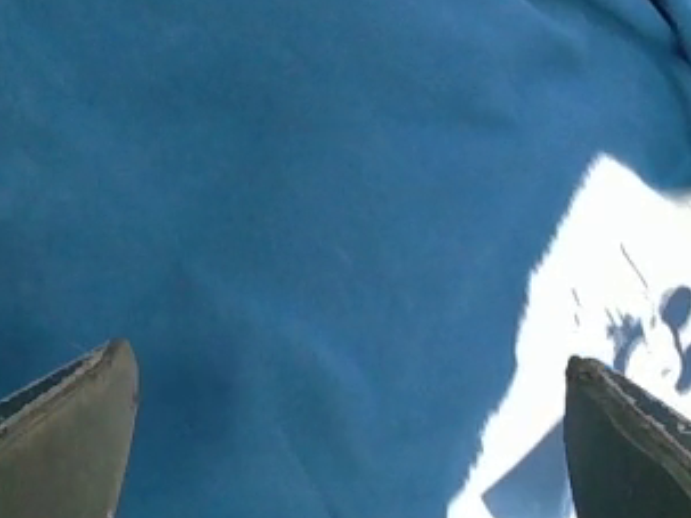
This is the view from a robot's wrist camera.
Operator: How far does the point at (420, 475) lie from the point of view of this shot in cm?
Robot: 31.6 cm
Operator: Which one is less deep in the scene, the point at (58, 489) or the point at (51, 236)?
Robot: The point at (58, 489)
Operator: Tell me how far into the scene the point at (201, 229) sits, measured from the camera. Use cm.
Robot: 24.6 cm
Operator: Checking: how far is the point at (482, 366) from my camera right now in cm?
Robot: 32.8 cm
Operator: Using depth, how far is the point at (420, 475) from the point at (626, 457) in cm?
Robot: 21.2 cm
